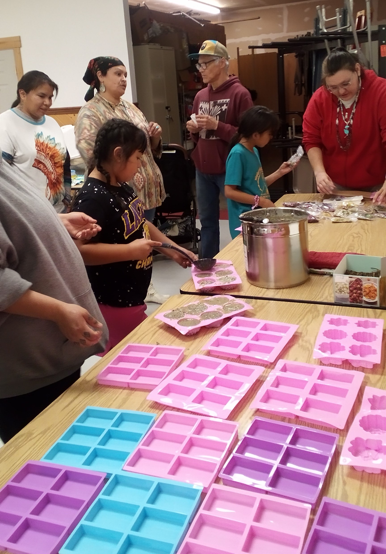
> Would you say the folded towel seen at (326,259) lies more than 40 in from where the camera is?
yes
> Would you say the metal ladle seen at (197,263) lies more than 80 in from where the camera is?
yes
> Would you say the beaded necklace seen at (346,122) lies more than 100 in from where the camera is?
yes
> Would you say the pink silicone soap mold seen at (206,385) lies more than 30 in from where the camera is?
yes
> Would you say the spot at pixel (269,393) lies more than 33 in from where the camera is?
yes
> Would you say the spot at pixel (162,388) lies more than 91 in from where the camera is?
no
